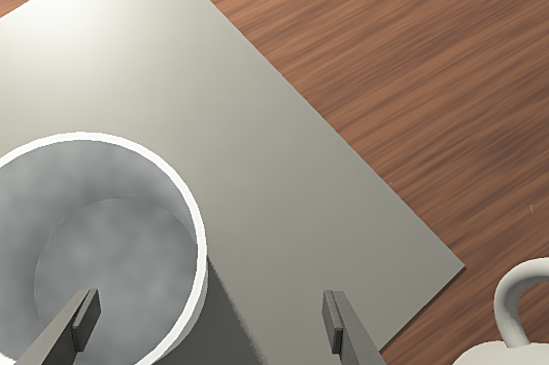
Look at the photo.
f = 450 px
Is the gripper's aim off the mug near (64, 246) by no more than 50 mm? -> no
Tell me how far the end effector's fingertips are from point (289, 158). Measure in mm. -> 135 mm
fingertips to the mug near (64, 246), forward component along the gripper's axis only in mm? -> 86 mm
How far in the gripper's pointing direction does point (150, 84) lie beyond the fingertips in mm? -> 154 mm
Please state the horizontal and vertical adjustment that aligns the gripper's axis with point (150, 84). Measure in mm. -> left 45 mm / up 43 mm
